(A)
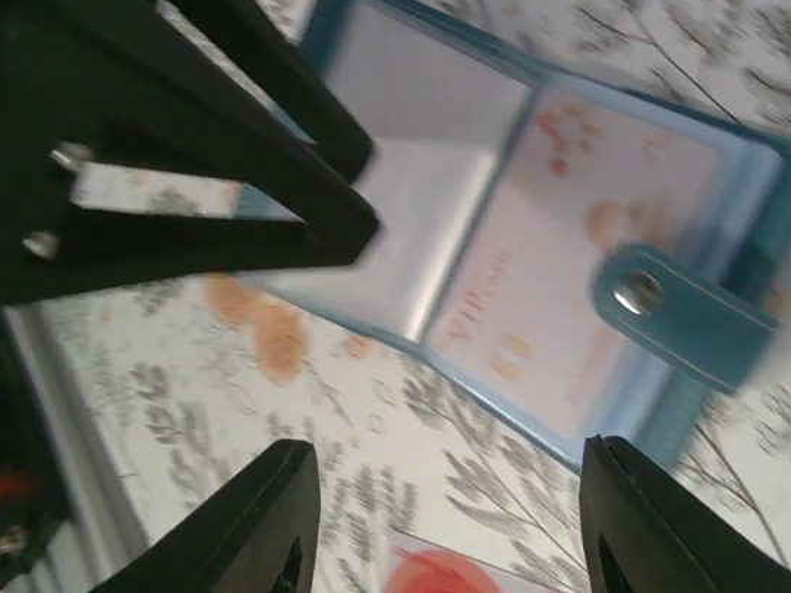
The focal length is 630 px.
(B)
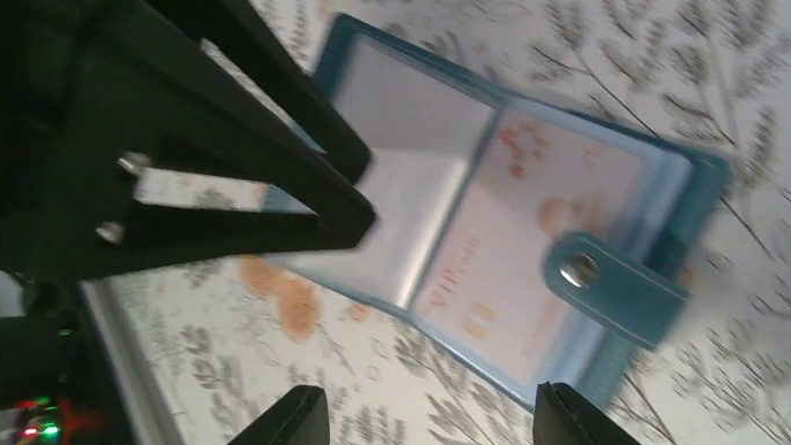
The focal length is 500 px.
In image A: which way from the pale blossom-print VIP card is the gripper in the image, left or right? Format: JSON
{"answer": "left"}
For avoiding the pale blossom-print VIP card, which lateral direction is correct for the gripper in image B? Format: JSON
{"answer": "left"}
